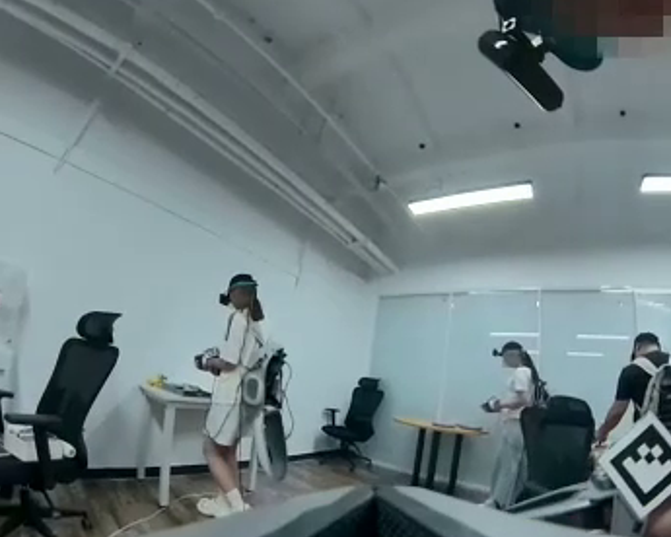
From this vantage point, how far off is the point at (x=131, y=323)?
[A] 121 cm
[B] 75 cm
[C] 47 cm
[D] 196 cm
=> [D] 196 cm
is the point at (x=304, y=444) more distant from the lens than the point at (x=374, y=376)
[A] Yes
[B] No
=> [B] No
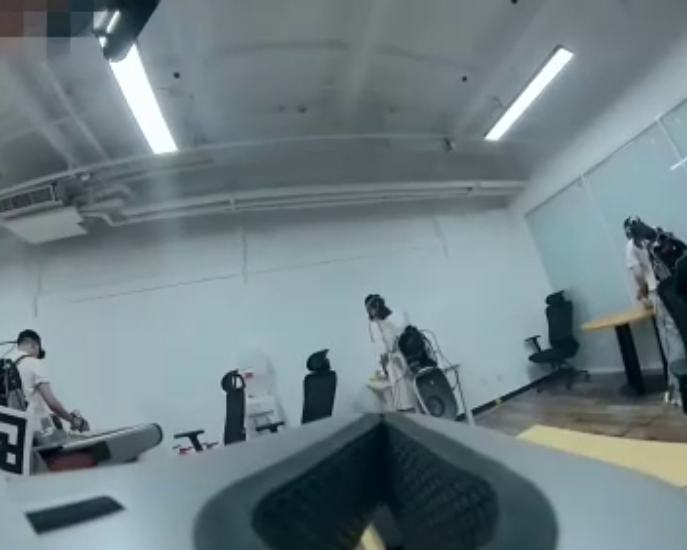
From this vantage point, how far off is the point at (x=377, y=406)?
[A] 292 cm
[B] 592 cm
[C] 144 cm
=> [A] 292 cm
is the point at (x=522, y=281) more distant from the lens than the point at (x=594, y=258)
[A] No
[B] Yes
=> [B] Yes
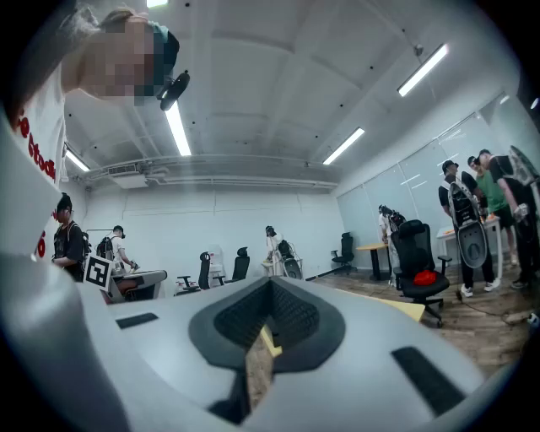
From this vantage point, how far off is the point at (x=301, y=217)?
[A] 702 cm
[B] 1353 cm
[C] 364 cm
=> [C] 364 cm
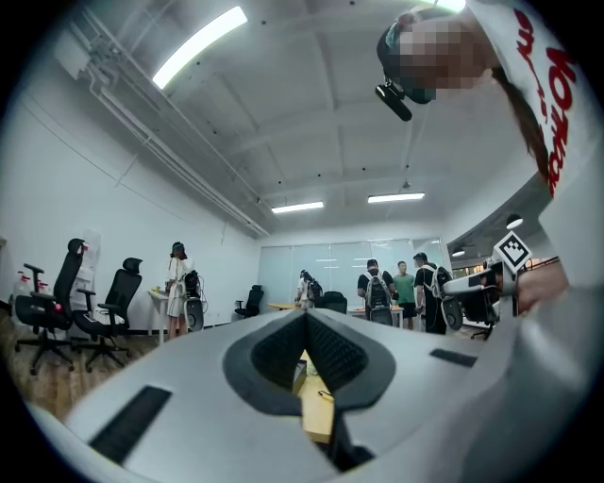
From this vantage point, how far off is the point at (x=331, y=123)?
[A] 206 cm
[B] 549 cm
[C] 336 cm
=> [A] 206 cm
